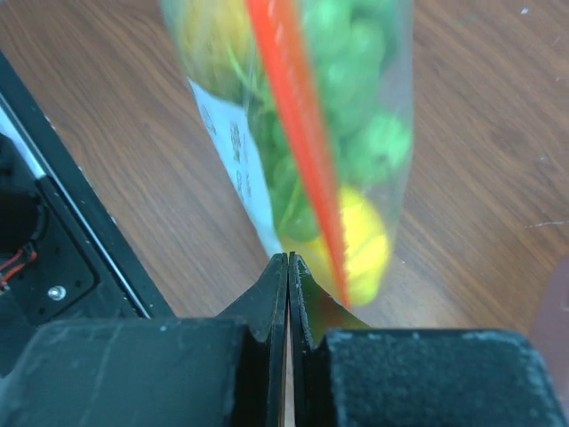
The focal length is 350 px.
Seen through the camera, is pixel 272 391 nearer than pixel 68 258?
Yes

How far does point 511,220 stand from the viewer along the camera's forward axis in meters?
0.336

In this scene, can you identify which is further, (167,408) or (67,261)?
(67,261)

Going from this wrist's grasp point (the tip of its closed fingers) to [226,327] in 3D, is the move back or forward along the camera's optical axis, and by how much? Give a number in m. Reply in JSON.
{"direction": "back", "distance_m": 0.114}

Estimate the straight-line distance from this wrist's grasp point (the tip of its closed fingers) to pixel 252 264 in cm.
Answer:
18.9

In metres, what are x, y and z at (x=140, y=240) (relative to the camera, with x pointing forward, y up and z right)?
(0.341, -0.021, -0.148)

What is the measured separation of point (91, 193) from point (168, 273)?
0.392 feet

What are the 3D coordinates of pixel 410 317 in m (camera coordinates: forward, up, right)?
(0.320, -0.090, 0.109)

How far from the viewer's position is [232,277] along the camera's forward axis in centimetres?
33.1

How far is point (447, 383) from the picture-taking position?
3.0 cm

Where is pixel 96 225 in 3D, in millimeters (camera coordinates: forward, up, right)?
(348, -6, -196)

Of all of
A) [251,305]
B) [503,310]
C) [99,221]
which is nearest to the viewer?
[251,305]

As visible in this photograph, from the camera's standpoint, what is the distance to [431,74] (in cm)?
37.1

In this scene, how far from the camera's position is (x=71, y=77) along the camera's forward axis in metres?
0.381

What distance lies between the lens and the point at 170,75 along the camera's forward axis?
14.89 inches

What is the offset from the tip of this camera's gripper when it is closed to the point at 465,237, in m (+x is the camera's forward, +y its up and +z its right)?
(0.185, 0.001, 0.168)

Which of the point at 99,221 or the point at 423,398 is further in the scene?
the point at 99,221

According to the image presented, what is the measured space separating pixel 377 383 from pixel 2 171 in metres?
0.441

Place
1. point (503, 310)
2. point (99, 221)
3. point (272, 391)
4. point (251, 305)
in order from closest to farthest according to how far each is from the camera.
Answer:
point (272, 391)
point (251, 305)
point (503, 310)
point (99, 221)

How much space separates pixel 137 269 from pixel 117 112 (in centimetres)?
17.0

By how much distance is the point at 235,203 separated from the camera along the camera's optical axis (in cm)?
34.6

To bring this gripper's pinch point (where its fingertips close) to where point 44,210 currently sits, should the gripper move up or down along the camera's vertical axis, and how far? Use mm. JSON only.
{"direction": "up", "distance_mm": 26}

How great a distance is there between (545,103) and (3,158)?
22.18 inches

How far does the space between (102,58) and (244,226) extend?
0.253 metres

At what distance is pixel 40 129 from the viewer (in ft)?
1.223

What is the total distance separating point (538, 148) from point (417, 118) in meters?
0.125

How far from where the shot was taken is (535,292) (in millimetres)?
321
